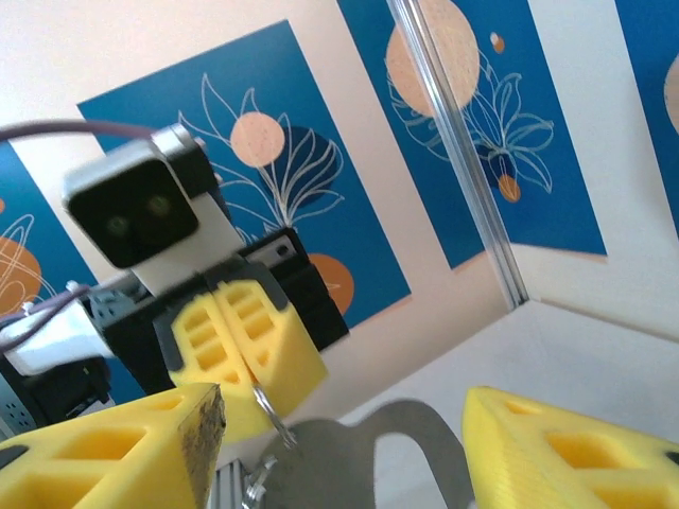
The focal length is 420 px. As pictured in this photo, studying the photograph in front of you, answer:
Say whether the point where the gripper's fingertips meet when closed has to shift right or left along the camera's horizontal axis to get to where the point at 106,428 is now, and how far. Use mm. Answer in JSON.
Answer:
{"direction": "left", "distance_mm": 41}

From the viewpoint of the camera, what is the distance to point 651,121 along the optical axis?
1.728 ft

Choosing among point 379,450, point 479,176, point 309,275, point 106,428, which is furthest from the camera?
point 479,176

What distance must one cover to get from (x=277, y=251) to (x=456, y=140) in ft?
2.52

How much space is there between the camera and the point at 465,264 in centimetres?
95.3

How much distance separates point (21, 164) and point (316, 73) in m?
0.55

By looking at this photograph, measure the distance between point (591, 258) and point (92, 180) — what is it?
0.79 m

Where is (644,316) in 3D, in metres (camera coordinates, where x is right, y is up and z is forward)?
(0.510, -0.103, 0.685)

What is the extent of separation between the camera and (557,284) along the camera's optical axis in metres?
0.86

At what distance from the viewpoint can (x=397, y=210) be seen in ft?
2.93

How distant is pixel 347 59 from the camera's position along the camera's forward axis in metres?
0.83

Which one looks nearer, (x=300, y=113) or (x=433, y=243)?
(x=300, y=113)

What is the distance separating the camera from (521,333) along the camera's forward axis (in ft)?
2.73

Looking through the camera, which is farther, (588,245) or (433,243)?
(433,243)

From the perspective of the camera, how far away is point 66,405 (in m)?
0.45

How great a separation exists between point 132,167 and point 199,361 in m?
0.08

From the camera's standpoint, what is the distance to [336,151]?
84.6 cm

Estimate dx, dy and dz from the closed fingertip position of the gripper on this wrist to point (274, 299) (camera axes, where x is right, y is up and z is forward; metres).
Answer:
(-0.026, 0.016, 0.068)

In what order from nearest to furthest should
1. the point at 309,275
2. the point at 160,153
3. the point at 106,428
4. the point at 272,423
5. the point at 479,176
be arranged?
1. the point at 106,428
2. the point at 272,423
3. the point at 160,153
4. the point at 309,275
5. the point at 479,176

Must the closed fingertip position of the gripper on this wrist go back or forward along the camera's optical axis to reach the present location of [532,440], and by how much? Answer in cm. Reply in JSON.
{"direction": "back", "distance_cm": 2.7}

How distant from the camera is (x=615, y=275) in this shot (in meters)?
0.70

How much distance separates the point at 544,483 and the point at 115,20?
2.905ft

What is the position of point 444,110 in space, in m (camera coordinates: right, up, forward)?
(0.224, 0.302, 0.873)

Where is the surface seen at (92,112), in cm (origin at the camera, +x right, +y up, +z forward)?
(-42.6, 24.7, 72.0)

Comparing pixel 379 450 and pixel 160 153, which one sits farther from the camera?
pixel 379 450

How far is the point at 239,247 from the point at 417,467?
1.843ft

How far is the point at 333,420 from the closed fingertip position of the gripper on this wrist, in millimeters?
814
